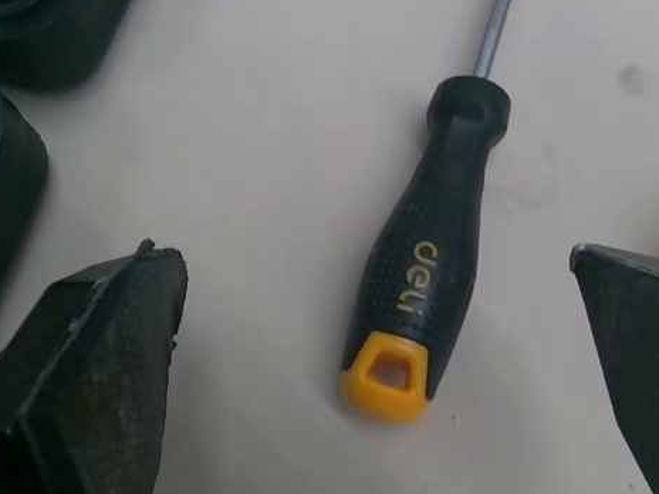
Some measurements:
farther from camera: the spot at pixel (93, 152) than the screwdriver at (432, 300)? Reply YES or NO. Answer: YES
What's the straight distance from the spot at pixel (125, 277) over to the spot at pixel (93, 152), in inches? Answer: ~4 in
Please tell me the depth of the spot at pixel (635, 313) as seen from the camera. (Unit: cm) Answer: ~8 cm
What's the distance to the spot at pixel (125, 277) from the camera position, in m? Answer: ~0.07 m
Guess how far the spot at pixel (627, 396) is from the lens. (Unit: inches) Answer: ~3 in
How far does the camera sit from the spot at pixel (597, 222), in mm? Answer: ~145 mm
